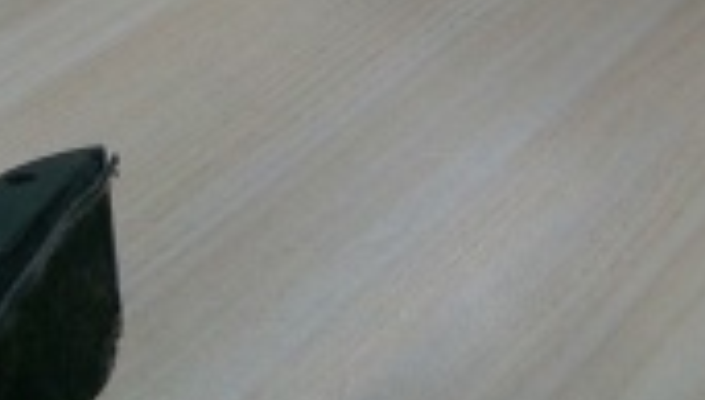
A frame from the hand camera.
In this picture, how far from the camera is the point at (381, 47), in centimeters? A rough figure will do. The depth is 19cm.
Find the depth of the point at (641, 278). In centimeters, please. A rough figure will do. Somewhere near 16cm.
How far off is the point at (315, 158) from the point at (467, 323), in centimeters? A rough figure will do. About 4cm, straight-line.
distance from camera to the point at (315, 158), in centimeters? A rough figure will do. The camera is 17cm from the point at (315, 158).
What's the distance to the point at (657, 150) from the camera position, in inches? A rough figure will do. Its depth is about 7in.
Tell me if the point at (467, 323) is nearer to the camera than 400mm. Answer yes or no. yes
